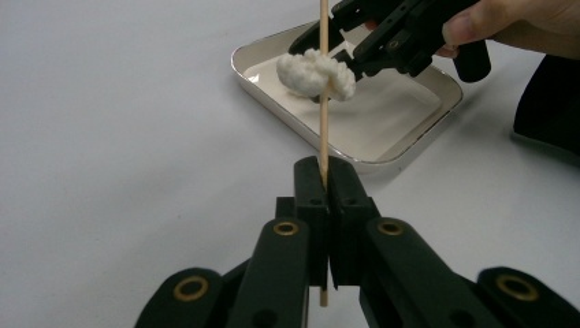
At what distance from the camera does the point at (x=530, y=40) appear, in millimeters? Looks like 196 millimeters.
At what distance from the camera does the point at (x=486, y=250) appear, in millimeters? Looks like 171 millimeters.
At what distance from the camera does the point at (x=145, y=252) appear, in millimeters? Looks like 144 millimeters.
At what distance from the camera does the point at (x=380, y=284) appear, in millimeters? Looks like 65 millimeters.
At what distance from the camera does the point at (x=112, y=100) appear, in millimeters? Looks like 206 millimeters.
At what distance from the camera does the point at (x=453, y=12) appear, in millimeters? Looks like 166 millimeters.
